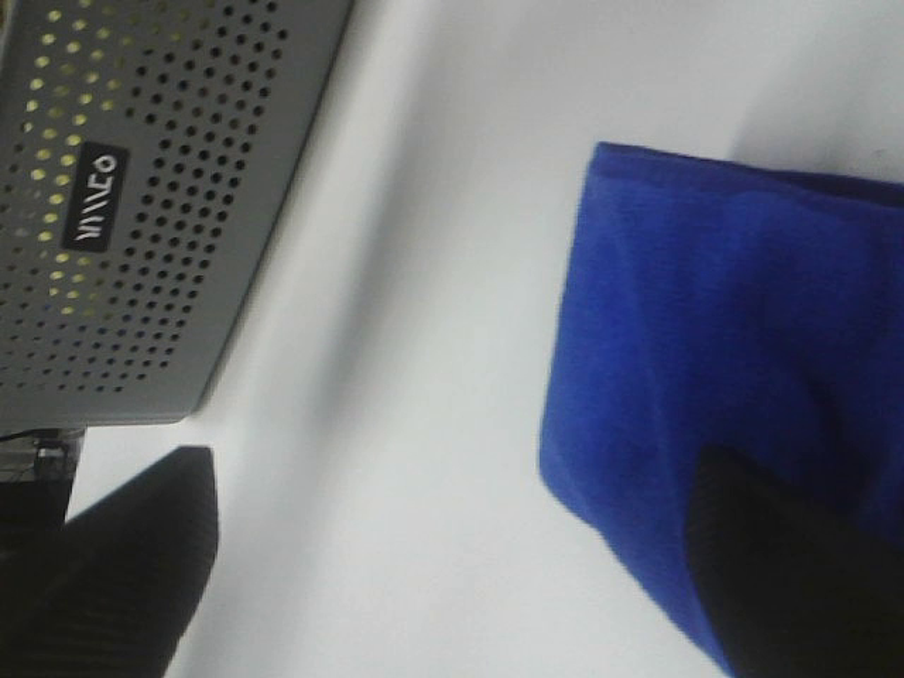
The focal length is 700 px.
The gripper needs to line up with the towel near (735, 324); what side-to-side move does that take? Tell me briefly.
About 5.3 cm right, I think.
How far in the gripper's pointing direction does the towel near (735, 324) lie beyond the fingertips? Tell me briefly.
Looks like 2.0 cm.
